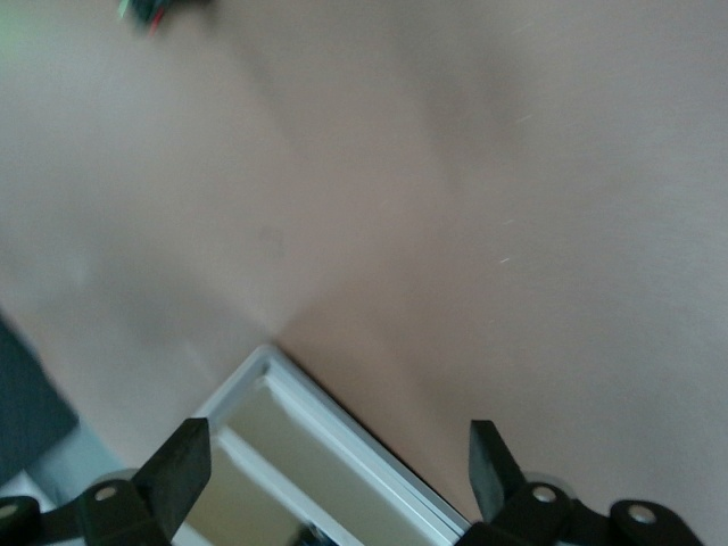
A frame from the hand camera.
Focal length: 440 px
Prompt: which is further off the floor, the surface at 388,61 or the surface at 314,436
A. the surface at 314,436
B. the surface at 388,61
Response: A

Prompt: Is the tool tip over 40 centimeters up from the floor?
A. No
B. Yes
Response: A

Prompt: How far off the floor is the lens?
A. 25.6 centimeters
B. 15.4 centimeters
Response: A

